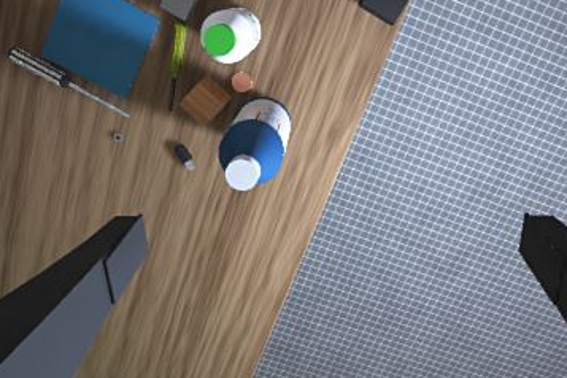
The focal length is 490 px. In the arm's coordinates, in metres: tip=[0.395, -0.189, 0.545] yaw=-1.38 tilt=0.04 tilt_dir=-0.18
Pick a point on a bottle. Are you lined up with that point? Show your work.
Bottle: at (229, 34)
Where the gripper would land: (325, 43)
Offset right in the picture ≈ -0.093 m
Offset up in the picture ≈ 0.022 m
Picture right, in the arm's axes = (cos(yaw), sin(yaw)) = (cos(-1.38), sin(-1.38)) = (0.190, -0.982)
Picture up, in the arm's axes = (-sin(yaw), cos(yaw)) = (0.982, 0.190)
Move = offset right × picture right + offset up × picture up = -0.093 × (0.190, -0.982) + 0.022 × (0.982, 0.190) = (0.004, 0.096) m
Target = tip + move = (0.395, -0.189) + (0.004, 0.096) = (0.399, -0.093) m
Distance to move = √(0.004² + 0.096²) = 0.096 m
Lined up (within 0.02 m)? 0.096 ≥ 0.02, so no
